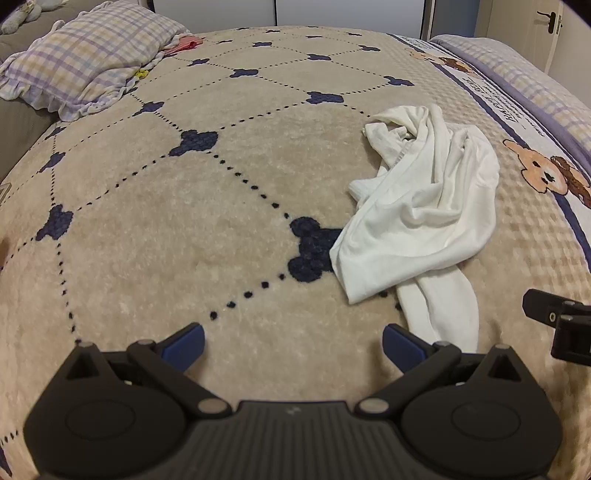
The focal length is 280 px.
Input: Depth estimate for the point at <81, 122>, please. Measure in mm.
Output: 420 millimeters
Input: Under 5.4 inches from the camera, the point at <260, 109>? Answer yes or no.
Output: No
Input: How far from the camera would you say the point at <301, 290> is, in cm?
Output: 18.6 centimeters
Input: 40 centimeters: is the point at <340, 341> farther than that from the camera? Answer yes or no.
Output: No
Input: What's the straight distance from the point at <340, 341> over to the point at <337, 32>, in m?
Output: 1.102 meters
